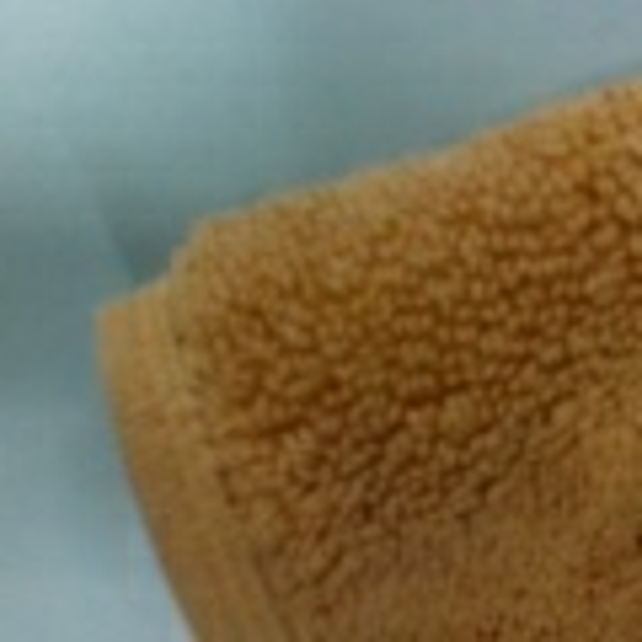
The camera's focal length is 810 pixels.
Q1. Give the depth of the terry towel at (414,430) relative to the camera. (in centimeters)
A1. Roughly 6.8 centimeters.

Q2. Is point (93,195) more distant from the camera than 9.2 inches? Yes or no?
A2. No.

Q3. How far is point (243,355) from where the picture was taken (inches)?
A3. It's 2.7 inches away.

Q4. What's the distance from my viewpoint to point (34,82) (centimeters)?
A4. About 9.2 centimeters from the camera.

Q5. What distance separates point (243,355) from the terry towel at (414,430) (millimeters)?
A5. It comes to 16 millimeters.

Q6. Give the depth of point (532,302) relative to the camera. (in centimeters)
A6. Around 6.8 centimeters.

